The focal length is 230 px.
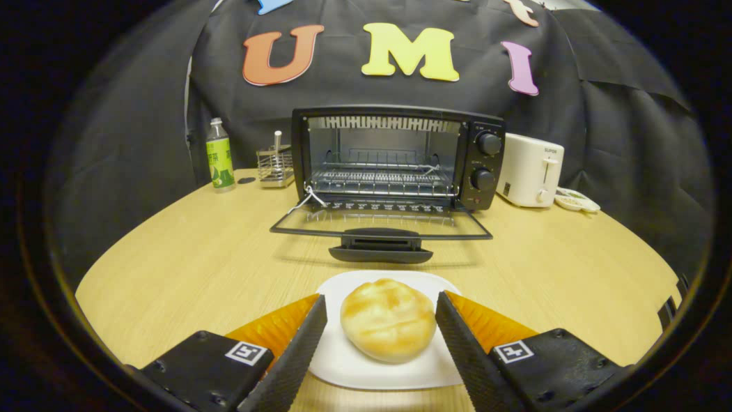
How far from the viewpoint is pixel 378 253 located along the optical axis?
0.722 ft

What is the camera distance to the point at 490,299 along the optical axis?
17.3cm

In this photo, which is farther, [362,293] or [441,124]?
[441,124]

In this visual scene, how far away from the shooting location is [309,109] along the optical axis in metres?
0.297

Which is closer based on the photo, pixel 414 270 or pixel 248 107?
pixel 414 270

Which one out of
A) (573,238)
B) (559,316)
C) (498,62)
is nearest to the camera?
(559,316)

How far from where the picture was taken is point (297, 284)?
0.665 feet

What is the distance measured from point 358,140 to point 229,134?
516 mm

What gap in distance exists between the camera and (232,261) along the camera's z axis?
231 millimetres

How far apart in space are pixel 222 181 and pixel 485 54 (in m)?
0.986

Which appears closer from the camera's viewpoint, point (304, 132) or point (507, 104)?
point (304, 132)

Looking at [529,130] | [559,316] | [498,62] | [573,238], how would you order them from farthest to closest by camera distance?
[529,130] → [498,62] → [573,238] → [559,316]

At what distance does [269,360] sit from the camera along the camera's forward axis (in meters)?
0.062

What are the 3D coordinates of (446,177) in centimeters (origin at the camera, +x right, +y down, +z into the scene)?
(13.6, -5.7, 36.8)

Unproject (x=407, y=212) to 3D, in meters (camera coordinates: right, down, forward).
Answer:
(0.066, 0.011, 0.362)

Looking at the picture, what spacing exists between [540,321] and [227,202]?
0.550m

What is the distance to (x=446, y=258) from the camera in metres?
0.243

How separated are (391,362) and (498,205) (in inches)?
15.97

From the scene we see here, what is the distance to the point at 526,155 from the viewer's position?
1.138 feet

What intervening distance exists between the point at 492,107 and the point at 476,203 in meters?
0.567

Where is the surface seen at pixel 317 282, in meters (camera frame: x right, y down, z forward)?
(-0.048, 0.085, 0.207)

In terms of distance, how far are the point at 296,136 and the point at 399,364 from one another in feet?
1.093

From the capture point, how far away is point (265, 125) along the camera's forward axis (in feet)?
2.194
